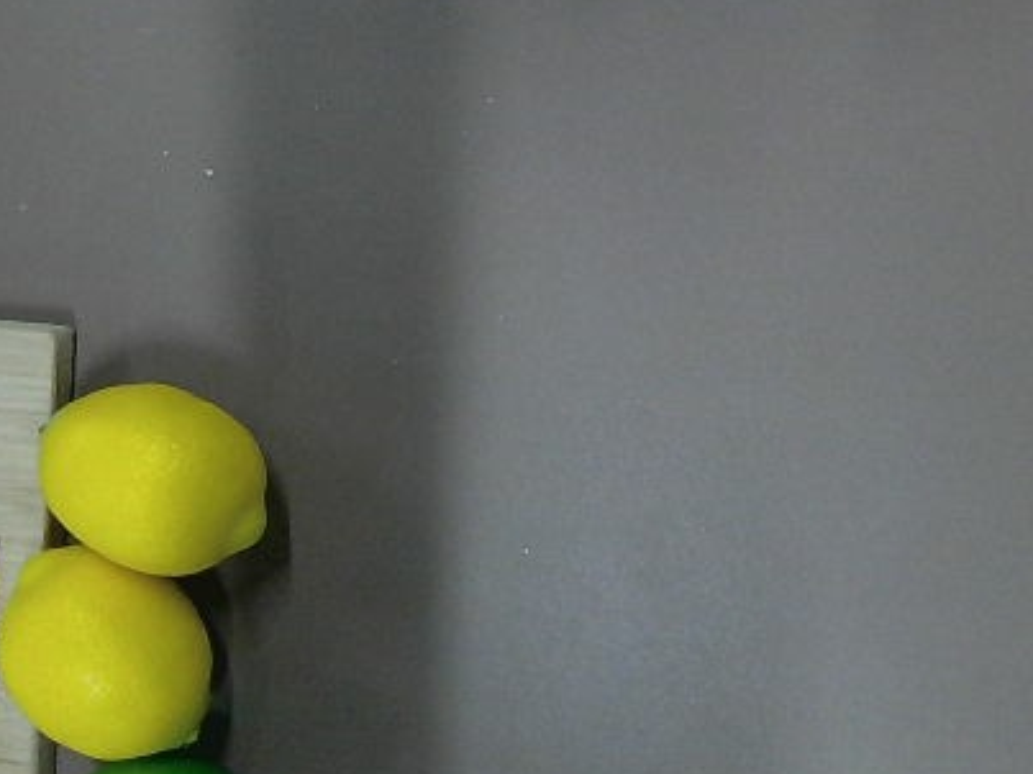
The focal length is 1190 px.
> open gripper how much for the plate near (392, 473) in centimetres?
I can't find the plate in this picture.
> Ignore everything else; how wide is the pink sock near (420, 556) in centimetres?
This image doesn't seem to have a pink sock in it.
> How far should the jaws open to grab the lemon near (129, 559) in centimetres?
Something like 8 cm.
